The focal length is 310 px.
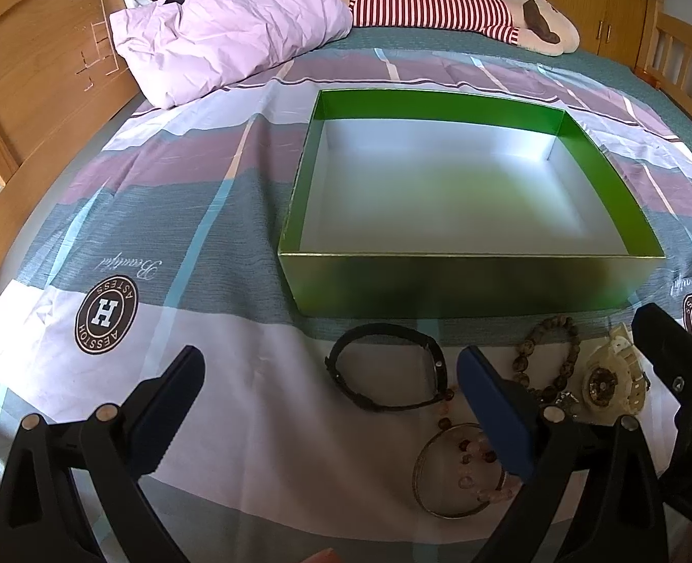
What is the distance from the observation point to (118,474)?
0.140ft

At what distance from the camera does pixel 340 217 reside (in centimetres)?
26.1

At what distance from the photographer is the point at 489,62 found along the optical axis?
485 mm

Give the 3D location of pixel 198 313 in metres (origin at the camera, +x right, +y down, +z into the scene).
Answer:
(-0.111, 0.025, 0.216)

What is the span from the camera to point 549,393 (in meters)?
0.166

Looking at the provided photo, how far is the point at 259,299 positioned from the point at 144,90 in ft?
1.625

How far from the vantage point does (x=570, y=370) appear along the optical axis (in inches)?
6.73

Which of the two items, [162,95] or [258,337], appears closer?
[258,337]

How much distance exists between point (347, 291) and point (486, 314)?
9.9 cm

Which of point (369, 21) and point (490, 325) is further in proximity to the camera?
point (369, 21)

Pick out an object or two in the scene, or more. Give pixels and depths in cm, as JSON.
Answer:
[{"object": "bed", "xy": [74, 220], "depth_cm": 28.2}, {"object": "green box", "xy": [461, 286], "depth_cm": 17.0}]

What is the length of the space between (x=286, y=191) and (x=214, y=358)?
16.8 cm

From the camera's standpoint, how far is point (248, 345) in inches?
7.94

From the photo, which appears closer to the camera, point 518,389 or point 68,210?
point 518,389

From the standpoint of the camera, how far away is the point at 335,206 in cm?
26.8

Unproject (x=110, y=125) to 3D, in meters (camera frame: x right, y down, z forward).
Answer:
(-0.456, -0.296, 0.421)

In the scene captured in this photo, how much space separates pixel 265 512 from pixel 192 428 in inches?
2.82

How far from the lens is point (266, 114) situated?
0.362m
